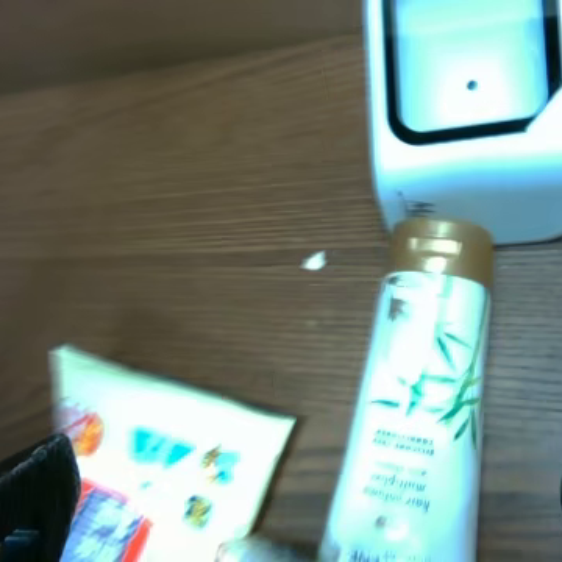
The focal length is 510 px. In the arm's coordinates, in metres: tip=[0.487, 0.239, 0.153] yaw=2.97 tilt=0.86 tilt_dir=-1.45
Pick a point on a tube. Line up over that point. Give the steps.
Tube: at (423, 389)
Going straight down, the gripper lands at: (415, 475)
Error right in the picture ~ 0.006 m
Error up in the picture ~ 0.034 m
Picture right, in the arm's axes = (cos(yaw), sin(yaw)) = (cos(2.97), sin(2.97)) = (-0.985, 0.171)
Picture up, in the arm's axes = (-sin(yaw), cos(yaw)) = (-0.171, -0.985)
Move = error right * picture right + error up * picture up = 0.006 * (-0.985, 0.171) + 0.034 * (-0.171, -0.985) = (-0.012, -0.032) m
Goal = tip + move = (0.487, 0.239) + (-0.012, -0.032) = (0.475, 0.207) m
Distance to move = sqrt((-0.012)**2 + (-0.032)**2) = 0.034 m
Already lined up (within 0.02 m)? 0.034 >= 0.02, so no
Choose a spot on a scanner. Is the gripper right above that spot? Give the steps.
Scanner: at (478, 108)
Going straight down, the gripper lands at: (415, 475)
Error right in the picture ~ 0.041 m
Error up in the picture ~ 0.146 m
Picture right, in the arm's axes = (cos(yaw), sin(yaw)) = (cos(2.97), sin(2.97)) = (-0.985, 0.171)
Picture up, in the arm's axes = (-sin(yaw), cos(yaw)) = (-0.171, -0.985)
Move = error right * picture right + error up * picture up = 0.041 * (-0.985, 0.171) + 0.146 * (-0.171, -0.985) = (-0.065, -0.137) m
Goal = tip + move = (0.487, 0.239) + (-0.065, -0.137) = (0.422, 0.102) m
Distance to move = sqrt((-0.065)**2 + (-0.137)**2) = 0.152 m
Lined up (within 0.02 m)? 0.152 >= 0.02, so no
